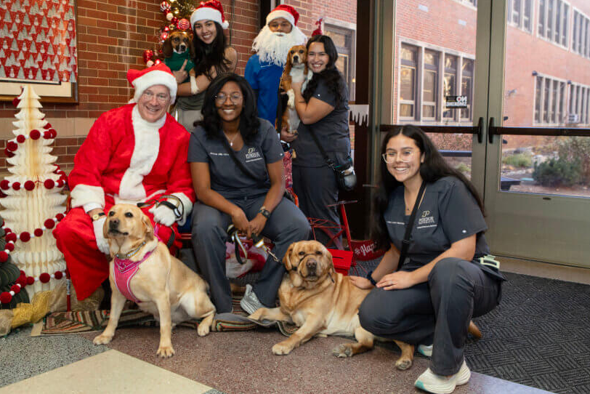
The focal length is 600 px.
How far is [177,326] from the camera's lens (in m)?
3.19

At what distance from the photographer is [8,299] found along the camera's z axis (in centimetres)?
306

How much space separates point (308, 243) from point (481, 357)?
0.97 m

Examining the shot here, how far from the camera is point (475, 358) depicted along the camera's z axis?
2834mm

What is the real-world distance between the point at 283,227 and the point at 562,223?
238cm

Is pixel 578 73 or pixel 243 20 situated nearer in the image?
pixel 578 73

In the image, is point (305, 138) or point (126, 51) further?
point (126, 51)

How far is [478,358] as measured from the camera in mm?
2834

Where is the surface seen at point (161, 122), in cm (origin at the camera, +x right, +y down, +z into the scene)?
(-79, -44, 350)

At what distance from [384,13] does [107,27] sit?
7.82ft

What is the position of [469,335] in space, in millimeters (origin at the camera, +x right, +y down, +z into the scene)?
(884, 700, 3071)

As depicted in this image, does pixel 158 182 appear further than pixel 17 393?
Yes

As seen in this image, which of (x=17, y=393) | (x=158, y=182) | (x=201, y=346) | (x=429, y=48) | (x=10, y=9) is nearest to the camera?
(x=17, y=393)

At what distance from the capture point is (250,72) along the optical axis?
4.18 m

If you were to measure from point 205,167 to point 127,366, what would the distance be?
4.05ft

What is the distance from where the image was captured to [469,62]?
15.8 ft

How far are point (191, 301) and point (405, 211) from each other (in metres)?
1.19

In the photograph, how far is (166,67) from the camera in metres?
3.53

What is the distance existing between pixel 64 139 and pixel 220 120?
190 cm

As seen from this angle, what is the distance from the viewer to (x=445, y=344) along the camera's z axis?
2.37 metres

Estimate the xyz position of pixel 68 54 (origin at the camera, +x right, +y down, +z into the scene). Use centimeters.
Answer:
(-180, -113, 464)

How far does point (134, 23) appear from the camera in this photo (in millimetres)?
5187

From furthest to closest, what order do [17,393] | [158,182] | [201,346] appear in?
[158,182] > [201,346] > [17,393]
